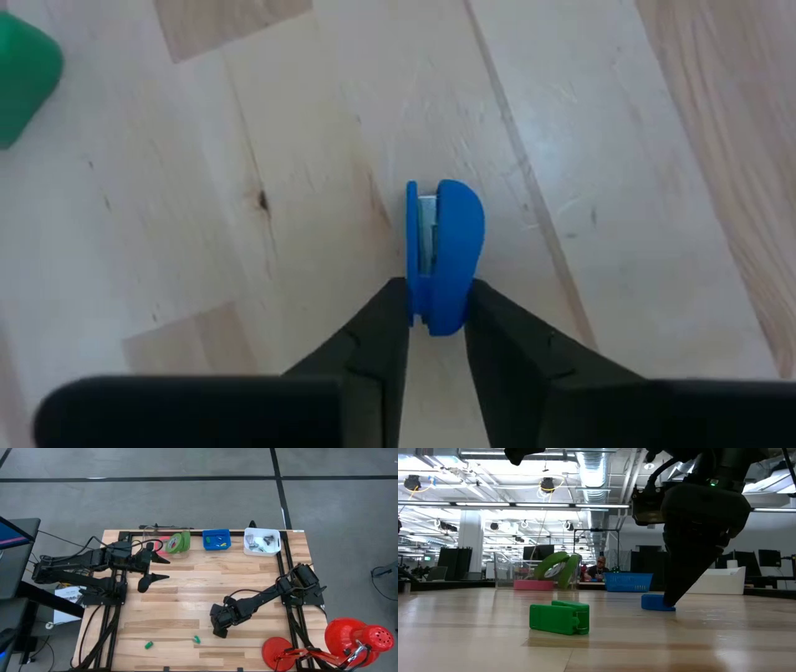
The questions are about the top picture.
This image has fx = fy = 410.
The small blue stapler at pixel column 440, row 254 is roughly 1.8 cm across.
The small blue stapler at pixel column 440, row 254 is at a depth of 9.9 cm.
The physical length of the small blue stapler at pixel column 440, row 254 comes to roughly 3.9 cm.
